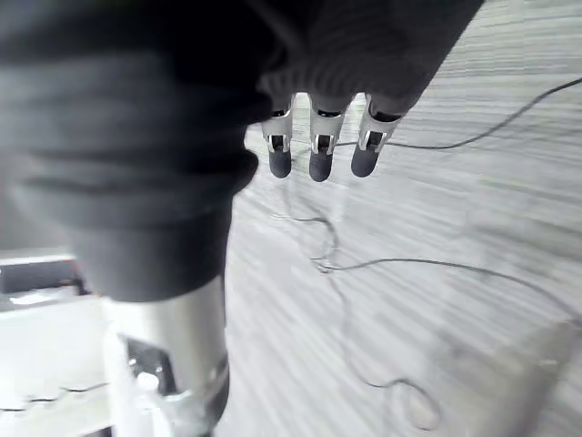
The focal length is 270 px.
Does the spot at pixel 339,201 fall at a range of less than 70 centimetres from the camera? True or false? False
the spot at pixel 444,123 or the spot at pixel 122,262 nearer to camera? The spot at pixel 122,262
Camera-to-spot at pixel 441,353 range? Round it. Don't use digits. Seventy-two centimetres
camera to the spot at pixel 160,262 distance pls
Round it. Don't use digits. Seven centimetres
